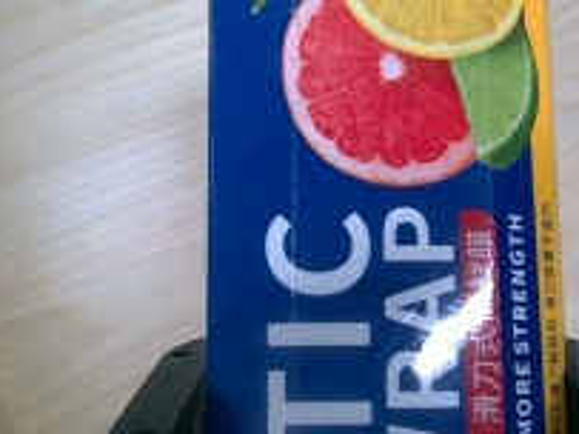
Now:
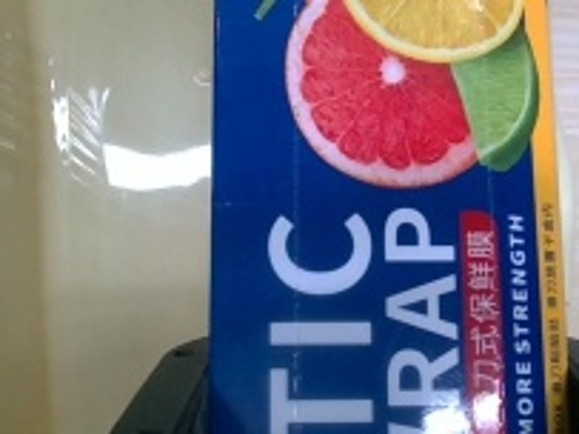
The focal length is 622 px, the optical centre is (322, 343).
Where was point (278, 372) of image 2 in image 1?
moved
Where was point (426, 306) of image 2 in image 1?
moved
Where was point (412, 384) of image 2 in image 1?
moved
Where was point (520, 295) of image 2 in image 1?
moved
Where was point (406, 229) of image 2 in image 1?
moved
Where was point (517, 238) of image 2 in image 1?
moved
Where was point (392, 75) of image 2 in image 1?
moved
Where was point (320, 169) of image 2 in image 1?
moved
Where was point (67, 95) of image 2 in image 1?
out of view
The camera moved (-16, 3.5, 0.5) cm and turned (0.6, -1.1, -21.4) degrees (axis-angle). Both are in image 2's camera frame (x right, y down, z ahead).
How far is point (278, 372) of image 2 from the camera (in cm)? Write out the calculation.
In image 1: it moved, so can't triangulate
Depth by eye ≈ 8.7 cm
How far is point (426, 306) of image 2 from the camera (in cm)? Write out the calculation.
In image 1: it moved, so can't triangulate
Depth by eye ≈ 8.8 cm
